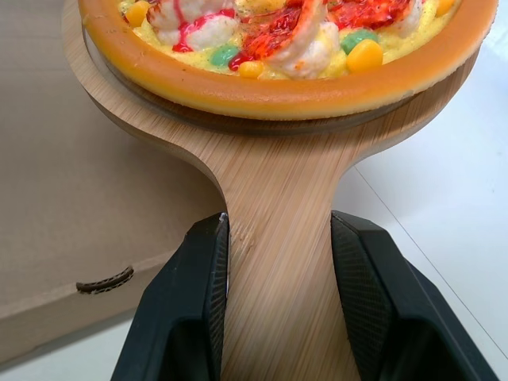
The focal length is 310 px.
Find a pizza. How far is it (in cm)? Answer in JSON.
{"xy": [246, 59], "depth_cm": 10.8}
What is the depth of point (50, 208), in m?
0.160
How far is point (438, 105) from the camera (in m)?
0.118
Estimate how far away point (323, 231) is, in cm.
9.4
